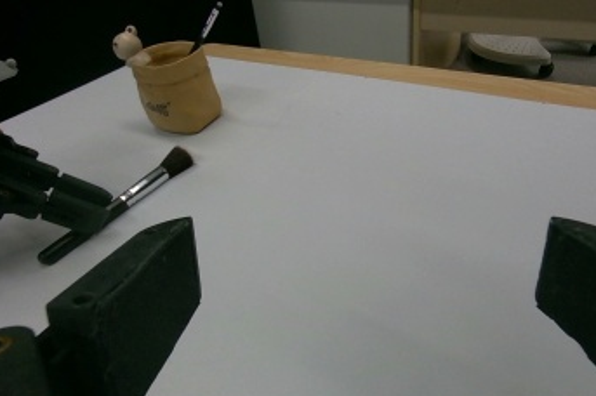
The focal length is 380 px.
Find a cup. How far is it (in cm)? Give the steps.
Position in the image: (178, 94)
Edge pixels: (161, 43), (191, 132)
Size in the image = √((191 − 161)² + (132 − 43)²) = 94 px
Actual size ≈ 10.3 cm
Depth = focal length × actual size / size in the image = 380 × 10.3 / 94 = 41.6 cm
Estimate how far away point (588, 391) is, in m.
0.177
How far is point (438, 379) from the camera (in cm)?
19.0
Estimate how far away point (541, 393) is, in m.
0.179
